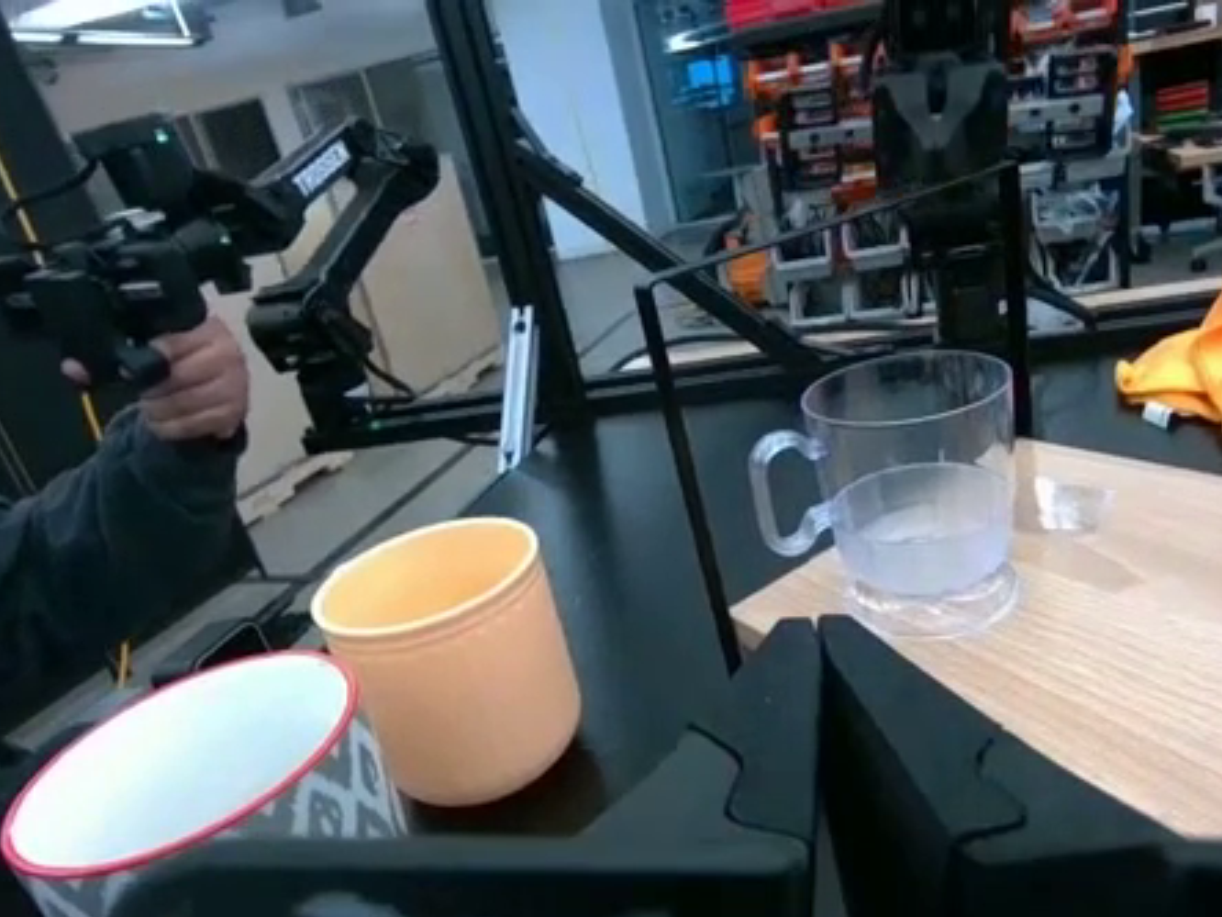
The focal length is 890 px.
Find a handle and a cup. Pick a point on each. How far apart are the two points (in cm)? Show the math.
Handle: pixel (780, 441), depth ≈ 30.9 cm
Cup: pixel (474, 720), depth ≈ 32.5 cm
Gap in the image plane ≈ 15.0 cm
Depth gap = 32.5 - 30.9 = 1.6 cm
Straight-line distance = √(gap in the image plane² + depth gap²) = √(15.0² + 1.6²) = 15.1 cm
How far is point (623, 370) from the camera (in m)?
0.836
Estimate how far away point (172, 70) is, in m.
3.821
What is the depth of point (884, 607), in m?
0.327
